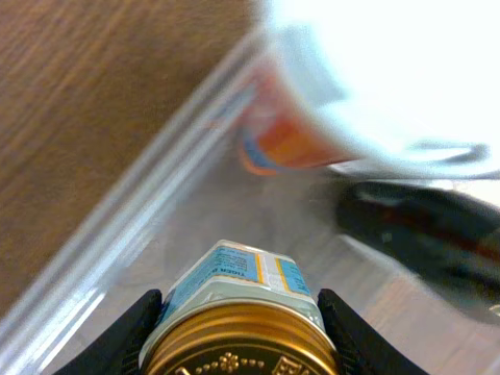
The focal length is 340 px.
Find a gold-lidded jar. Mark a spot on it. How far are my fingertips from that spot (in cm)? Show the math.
Where the fingertips would meet: pixel (240, 308), depth: about 9.5 cm
Gold-lidded jar: pixel (239, 336), depth: about 5.9 cm
Forward = object depth - fingertip depth = 5.9 - 9.5 = -3.6 cm
Right of the fingertips: about 0.0 cm
Down from the fingertips: about -0.8 cm
Straight-line distance = sqrt(forward^2 + right^2 + down^2) = sqrt((-3.6)^2 + 0.0^2 + (-0.8)^2) = 3.7 cm
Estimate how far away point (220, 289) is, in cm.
7.1
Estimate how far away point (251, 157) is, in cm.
17.0
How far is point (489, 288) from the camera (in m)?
0.090
